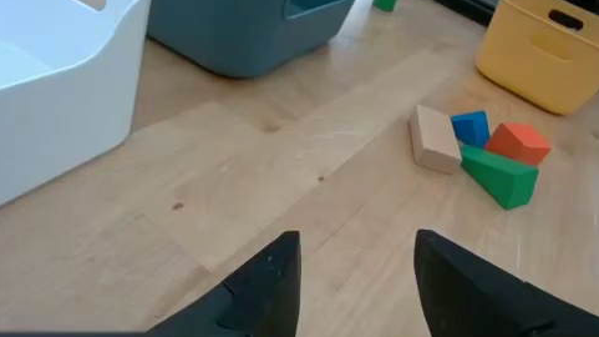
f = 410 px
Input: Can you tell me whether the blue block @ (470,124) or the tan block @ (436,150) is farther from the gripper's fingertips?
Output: blue block
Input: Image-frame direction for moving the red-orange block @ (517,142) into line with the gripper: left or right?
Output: left
